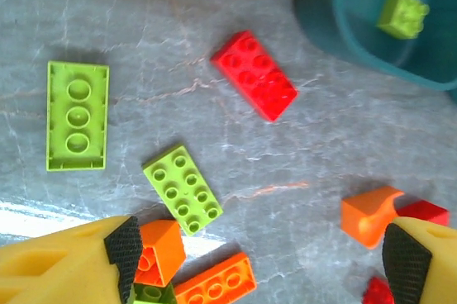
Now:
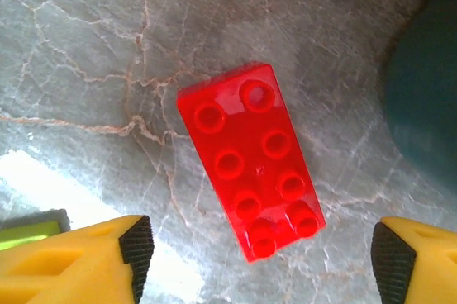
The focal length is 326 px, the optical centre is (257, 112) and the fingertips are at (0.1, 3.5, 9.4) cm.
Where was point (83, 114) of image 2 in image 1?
[173, 87]
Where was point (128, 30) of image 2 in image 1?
[178, 40]
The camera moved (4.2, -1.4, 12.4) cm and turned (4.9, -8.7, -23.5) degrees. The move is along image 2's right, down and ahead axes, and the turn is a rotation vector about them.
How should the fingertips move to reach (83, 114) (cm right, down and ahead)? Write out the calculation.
Match in image 1: (173, 87)
Lens distortion: small
With the camera's turn undone = (173, 87) rotated by (-4.9, 8.7, 23.5) degrees = (234, 94)
Shift in x = 234 - 83 = 151 px
Pixels from centre = 234 - 257 = -23 px
Depth = (focal length * move right - pixels from centre * move ahead) / shift = (326 * 4.2 - (-23) * 12.4) / 151 = (1369.2 - (-285.2)) / 151 = 1654.4 / 151 = 11.0 cm
Right of the camera = (x - centre x) * depth / focal length = (83 - 257) * 11.0 / 326 = -5.9 cm
Down from the camera = (y - centre y) * depth / focal length = (114 - 112) * 11.0 / 326 = 0.1 cm
Offset = (right, down, depth) - fingertips = (-5.9, 0.1, 11.0) - (0.1, 3.5, 9.4) = (-6.0, -3.4, 1.6) cm
Is that point where the fingertips would close? no
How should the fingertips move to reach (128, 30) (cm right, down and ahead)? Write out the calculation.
Match in image 1: (178, 40)
Lens distortion: small
With the camera's turn undone = (178, 40) rotated by (-4.9, 8.7, 23.5) degrees = (257, 54)
Shift in x = 257 - 128 = 129 px
Pixels from centre = 257 - 257 = 0 px
Depth = (focal length * move right - pixels from centre * move ahead) / shift = (326 * 4.2 - 0 * 12.4) / 129 = (1369.2 - 0) / 129 = 1369.2 / 129 = 10.6 cm
Right of the camera = (x - centre x) * depth / focal length = (128 - 257) * 10.6 / 326 = -4.2 cm
Down from the camera = (y - centre y) * depth / focal length = (30 - 112) * 10.6 / 326 = -2.7 cm
Offset = (right, down, depth) - fingertips = (-4.2, -2.7, 10.6) - (0.1, 3.5, 9.4) = (-4.3, -6.2, 1.2) cm
Is that point where the fingertips would close? no
